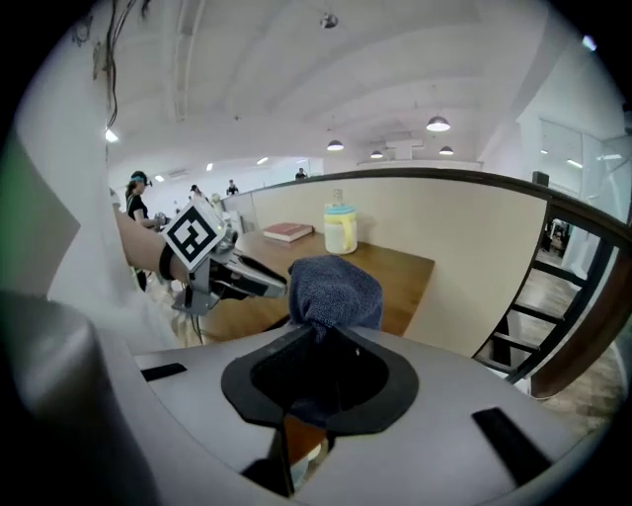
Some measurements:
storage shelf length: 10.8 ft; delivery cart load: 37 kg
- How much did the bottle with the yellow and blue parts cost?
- Can't tell from the photo.
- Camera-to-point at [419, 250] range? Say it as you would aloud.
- forty-five centimetres
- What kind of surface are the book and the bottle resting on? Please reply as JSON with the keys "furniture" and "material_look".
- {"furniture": "table", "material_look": "brown wood"}
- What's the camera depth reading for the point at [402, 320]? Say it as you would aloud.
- twenty-five centimetres
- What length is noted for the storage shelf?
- 10.8 ft
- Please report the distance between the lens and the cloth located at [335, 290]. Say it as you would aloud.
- eleven centimetres
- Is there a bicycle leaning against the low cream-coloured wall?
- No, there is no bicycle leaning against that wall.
